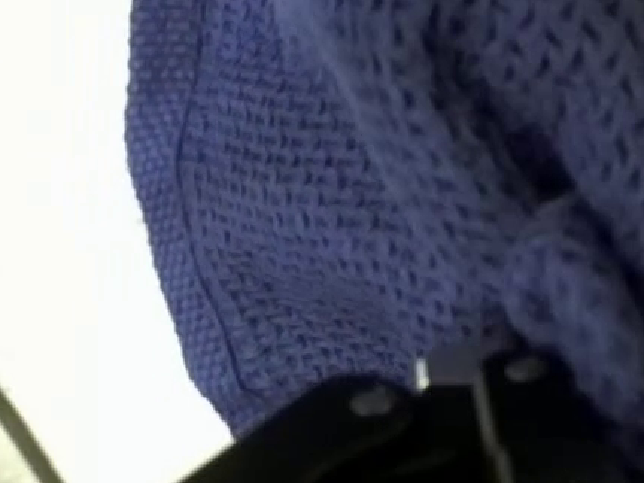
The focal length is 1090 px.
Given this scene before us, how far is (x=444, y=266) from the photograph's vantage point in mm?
152

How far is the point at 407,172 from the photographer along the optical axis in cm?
14.7

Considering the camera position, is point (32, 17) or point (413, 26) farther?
point (32, 17)

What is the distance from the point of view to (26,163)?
0.889 feet

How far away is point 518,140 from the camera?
0.143 m

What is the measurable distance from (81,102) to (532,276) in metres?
0.159

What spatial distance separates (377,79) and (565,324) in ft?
0.138

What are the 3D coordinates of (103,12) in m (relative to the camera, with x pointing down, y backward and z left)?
(-0.053, -0.253, 0.050)

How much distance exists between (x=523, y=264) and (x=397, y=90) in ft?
0.096

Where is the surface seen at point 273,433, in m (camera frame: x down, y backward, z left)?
(0.020, -0.117, 0.005)

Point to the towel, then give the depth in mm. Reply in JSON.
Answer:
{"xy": [510, 40], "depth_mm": 138}

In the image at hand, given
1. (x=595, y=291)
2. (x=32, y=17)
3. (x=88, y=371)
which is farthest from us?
(x=88, y=371)

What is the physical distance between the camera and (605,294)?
0.127 m

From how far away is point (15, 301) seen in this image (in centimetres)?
28.6

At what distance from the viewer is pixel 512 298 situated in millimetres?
135

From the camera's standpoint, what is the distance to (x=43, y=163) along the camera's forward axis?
0.270 meters

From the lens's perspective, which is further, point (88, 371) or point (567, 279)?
point (88, 371)

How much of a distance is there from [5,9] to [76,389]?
0.326ft
